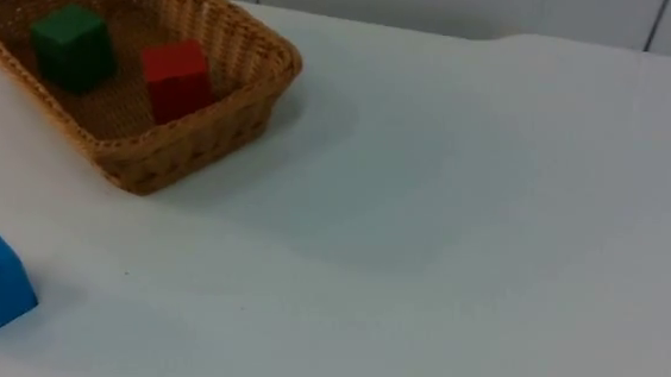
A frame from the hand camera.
Query: So which is further, the basket or the green cube located at (71,44)?
Result: green cube
Query: Please check if the green cube located at (71,44)'s width goes beyond 4 cm.
Result: Yes.
Query: Camera-to-red cube located at (175,68) range (cm)?
Result: 57.6
